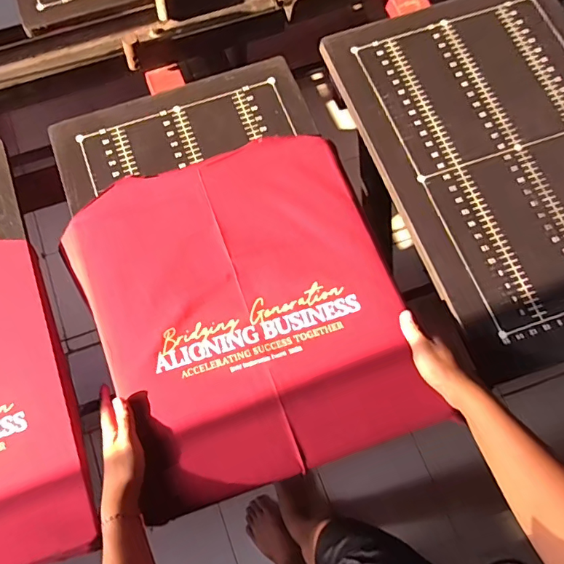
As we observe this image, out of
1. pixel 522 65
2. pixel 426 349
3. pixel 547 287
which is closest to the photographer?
pixel 426 349

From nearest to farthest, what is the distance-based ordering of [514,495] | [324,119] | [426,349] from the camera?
[514,495]
[426,349]
[324,119]

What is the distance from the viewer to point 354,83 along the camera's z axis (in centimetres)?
80.9

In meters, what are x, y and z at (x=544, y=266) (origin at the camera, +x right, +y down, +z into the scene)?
(0.368, -0.020, 0.738)

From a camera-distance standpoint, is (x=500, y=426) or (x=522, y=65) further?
(x=522, y=65)

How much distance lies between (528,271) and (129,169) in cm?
60.7

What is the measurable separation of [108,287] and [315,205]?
0.321 m

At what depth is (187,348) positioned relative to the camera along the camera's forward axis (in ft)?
2.030

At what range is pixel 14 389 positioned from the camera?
0.583 meters

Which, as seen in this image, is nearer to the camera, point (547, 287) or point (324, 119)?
point (547, 287)

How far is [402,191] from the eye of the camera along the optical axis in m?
0.747

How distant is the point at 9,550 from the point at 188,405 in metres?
0.274

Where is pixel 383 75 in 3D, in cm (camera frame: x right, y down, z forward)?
(16.1, -33.9, 81.8)

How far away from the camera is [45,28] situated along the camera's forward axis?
0.783 metres

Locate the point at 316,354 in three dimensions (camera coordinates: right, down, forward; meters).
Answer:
(0.043, 0.098, 0.643)

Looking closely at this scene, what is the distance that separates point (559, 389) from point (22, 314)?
5.663 feet

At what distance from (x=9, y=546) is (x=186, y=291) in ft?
1.262

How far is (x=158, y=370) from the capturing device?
0.601 meters

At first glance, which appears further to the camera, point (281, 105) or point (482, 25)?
point (482, 25)

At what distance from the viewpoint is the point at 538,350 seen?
27.35 inches

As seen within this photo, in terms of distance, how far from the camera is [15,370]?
589 mm

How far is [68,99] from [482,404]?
783mm

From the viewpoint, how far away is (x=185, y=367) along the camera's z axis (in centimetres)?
60.9
